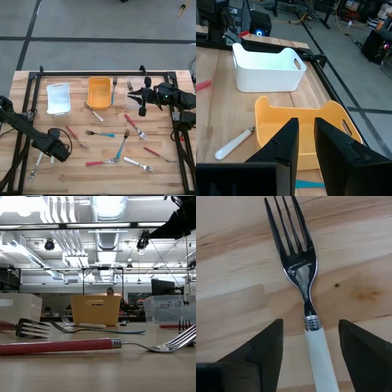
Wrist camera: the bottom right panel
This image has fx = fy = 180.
**Question:** Determine the axial distance between the fingertips and the white-handled fork at 305,294. In centimeters, please.
**Answer:** 1.7 centimeters in the pointing direction.

**Question:** Exercise: find the lateral displacement from the fingertips to the white-handled fork at 305,294. In centimeters, please.
**Answer:** 0.3 centimeters left, roughly.

